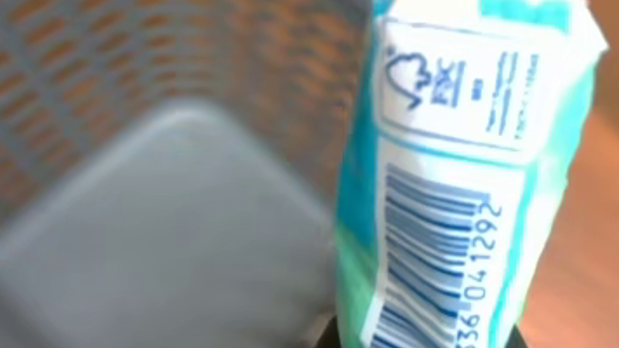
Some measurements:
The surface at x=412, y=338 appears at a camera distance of 2.5 in.
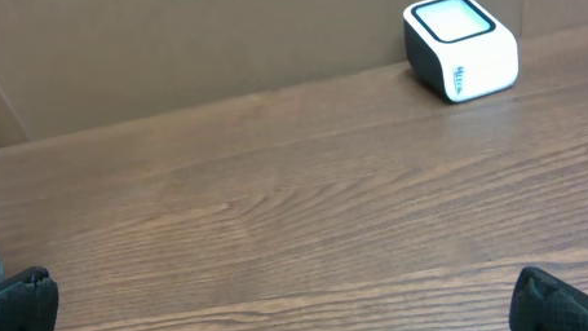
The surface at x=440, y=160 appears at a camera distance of 15.8 in.
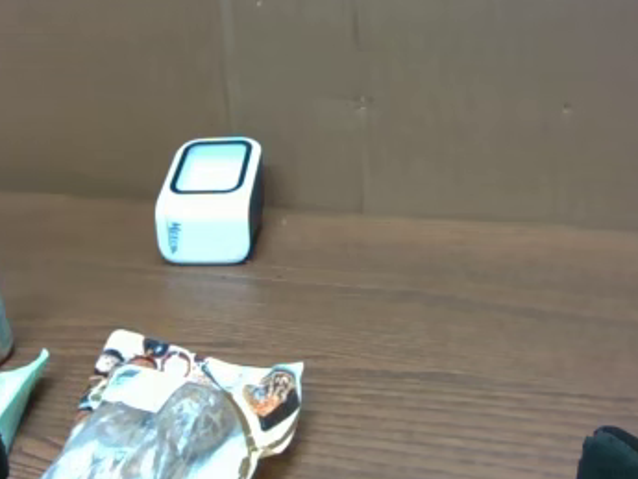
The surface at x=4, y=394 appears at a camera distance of 14.3 in.
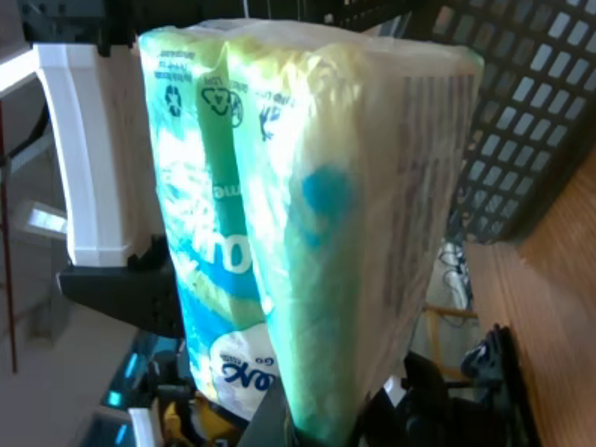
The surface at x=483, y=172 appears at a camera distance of 22.6 in.
